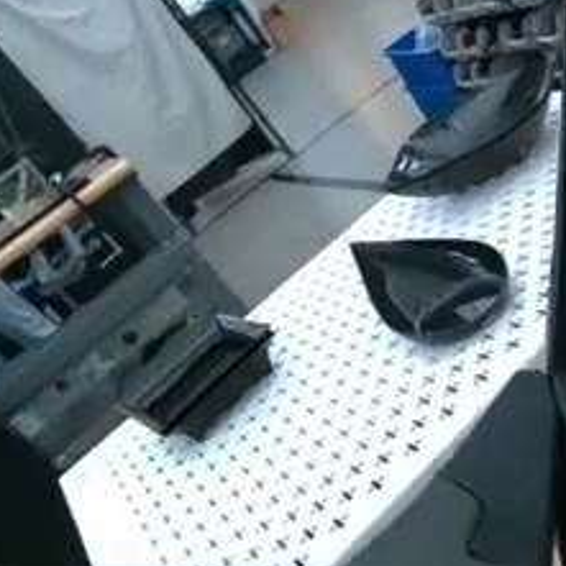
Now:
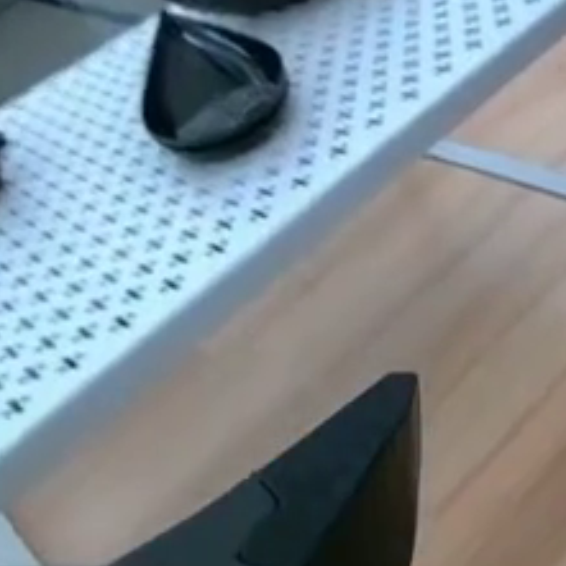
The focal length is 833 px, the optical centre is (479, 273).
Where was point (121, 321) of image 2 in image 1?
[375, 484]
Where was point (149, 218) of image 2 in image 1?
[390, 389]
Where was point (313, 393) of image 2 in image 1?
hidden
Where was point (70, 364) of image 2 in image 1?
[338, 525]
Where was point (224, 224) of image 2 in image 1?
[451, 388]
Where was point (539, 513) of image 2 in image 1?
out of view
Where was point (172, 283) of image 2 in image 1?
[414, 446]
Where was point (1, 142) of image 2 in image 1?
[268, 332]
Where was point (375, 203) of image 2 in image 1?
out of view
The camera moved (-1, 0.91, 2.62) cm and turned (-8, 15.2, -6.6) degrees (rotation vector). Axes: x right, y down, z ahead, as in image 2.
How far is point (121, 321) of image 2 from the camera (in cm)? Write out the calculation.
In image 1: (375, 484)
Lens distortion: small
Without the rotation = (375, 484) rotated by (8, -15.2, 6.6) degrees = (124, 347)
Shift in y = 347 − 321 = 26 px
Pixels from centre = 347 − 273 = 74 px
Depth = (focal length × move down − pixels from centre × move ahead) / shift = (833 × 0.91 − 74 × 2.62) / 26 = (758.03 − 193.88) / 26 = 564.15 / 26 = 21.7 cm
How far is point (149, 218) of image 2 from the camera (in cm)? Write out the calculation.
In image 1: (390, 389)
Lens distortion: small
Without the rotation = (390, 389) rotated by (8, -15.2, 6.6) degrees = (149, 250)
Shift in y = 250 − 218 = 32 px
Pixels from centre = 250 − 273 = -23 px
Depth = (focal length × move down − pixels from centre × move ahead) / shift = (833 × 0.91 − (-23) × 2.62) / 32 = (758.03 − (-60.26)) / 32 = 818.29 / 32 = 25.6 cm
